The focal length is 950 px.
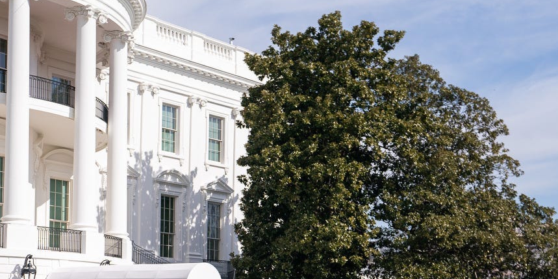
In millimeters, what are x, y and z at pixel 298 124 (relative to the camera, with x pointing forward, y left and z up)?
(35801, -719, 544)

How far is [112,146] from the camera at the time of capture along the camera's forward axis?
35688 mm

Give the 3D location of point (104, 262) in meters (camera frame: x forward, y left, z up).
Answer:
(32.47, 6.04, -4.26)

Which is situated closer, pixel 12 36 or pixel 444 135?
pixel 12 36

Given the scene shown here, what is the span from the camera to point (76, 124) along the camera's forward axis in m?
32.5

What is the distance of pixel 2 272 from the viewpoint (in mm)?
29047

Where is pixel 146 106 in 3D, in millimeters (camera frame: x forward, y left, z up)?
(43117, 6039, 1534)

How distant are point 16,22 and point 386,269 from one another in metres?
15.8

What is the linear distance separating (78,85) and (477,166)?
52.4ft

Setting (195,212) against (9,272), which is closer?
(9,272)

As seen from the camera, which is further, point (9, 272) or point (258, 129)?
point (258, 129)

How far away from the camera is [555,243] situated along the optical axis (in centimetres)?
3974

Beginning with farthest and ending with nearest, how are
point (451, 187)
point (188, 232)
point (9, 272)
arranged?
1. point (188, 232)
2. point (451, 187)
3. point (9, 272)

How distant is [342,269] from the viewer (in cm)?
3539

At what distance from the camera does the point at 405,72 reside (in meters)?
41.8

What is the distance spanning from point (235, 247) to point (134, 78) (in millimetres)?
10351

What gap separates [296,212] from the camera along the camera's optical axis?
35.2m

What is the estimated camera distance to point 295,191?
115 feet

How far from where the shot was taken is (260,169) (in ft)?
116

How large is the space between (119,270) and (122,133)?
7987mm

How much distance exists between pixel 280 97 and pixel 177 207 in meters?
10.9

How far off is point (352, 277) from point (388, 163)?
4667 mm

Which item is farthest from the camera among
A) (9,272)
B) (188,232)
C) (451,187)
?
(188,232)
